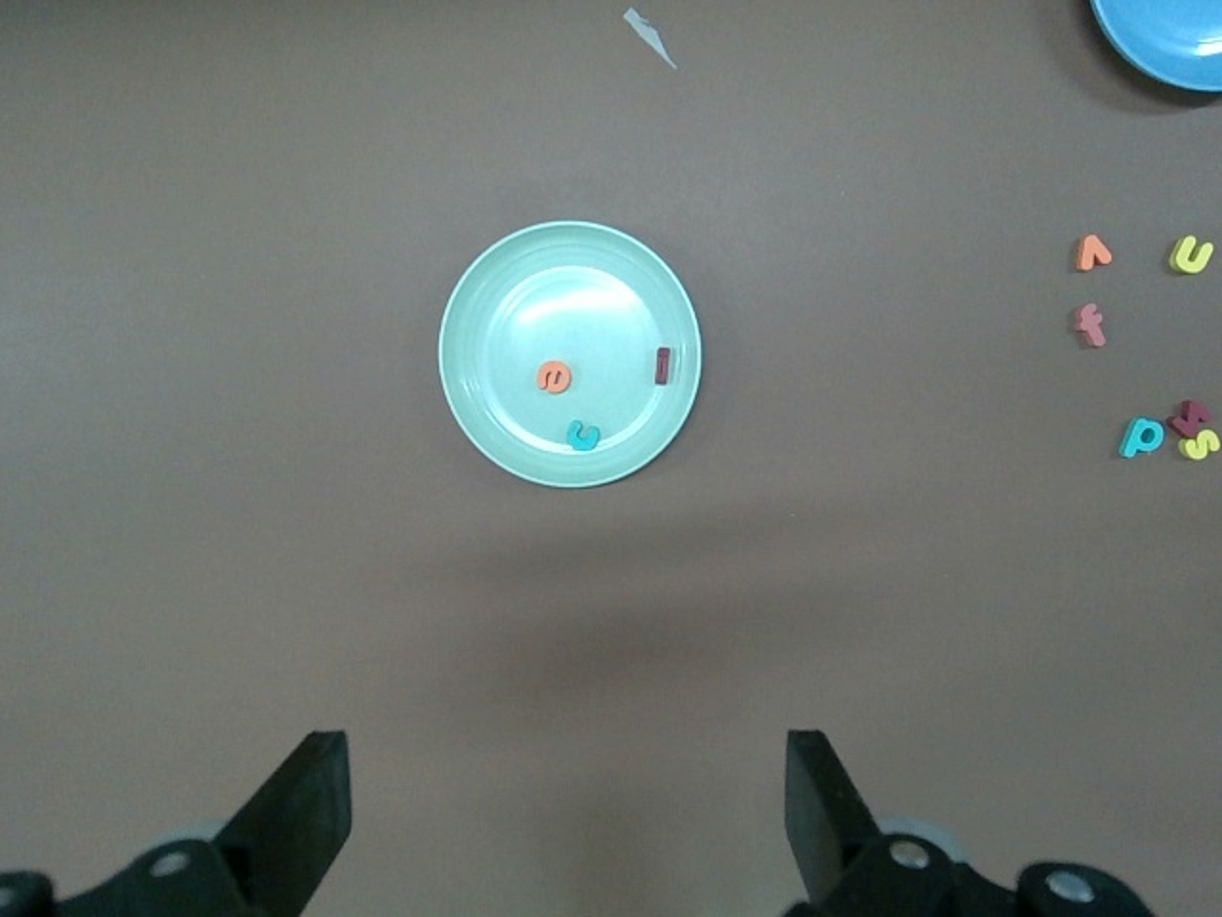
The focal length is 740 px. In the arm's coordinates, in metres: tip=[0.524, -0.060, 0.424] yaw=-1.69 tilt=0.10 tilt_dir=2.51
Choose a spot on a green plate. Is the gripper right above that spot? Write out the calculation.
Green plate: pixel (575, 295)
Where the gripper would land: (630, 453)
Gap right in the image ≈ -0.040 m
Gap up in the image ≈ 0.120 m
Image right, in the arm's axes = (cos(yaw), sin(yaw)) = (cos(-1.69), sin(-1.69)) = (-0.119, -0.993)
Image up, in the arm's axes = (-sin(yaw), cos(yaw)) = (0.993, -0.119)
Move = gap right · image right + gap up · image up = -0.040 · (-0.119, -0.993) + 0.120 · (0.993, -0.119) = (0.124, 0.025) m
Goal = tip + move = (0.524, -0.060) + (0.124, 0.025) = (0.648, -0.035) m
Distance to move = √(0.124² + 0.025²) = 0.126 m
Lined up (within 0.02 m)? 0.126 ≥ 0.02, so no
